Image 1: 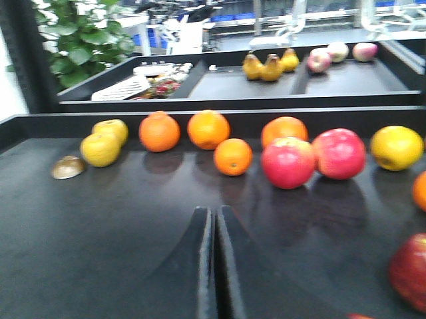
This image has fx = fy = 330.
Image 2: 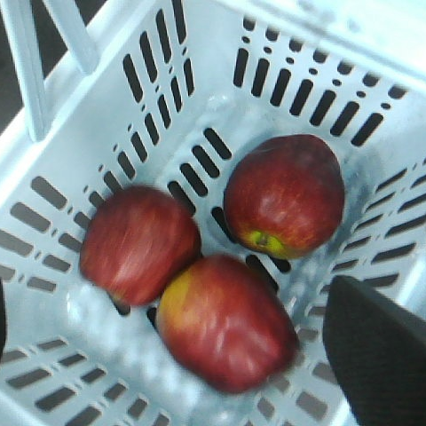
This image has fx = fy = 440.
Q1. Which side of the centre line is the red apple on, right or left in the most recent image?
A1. left

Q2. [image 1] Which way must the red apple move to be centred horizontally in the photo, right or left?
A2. left

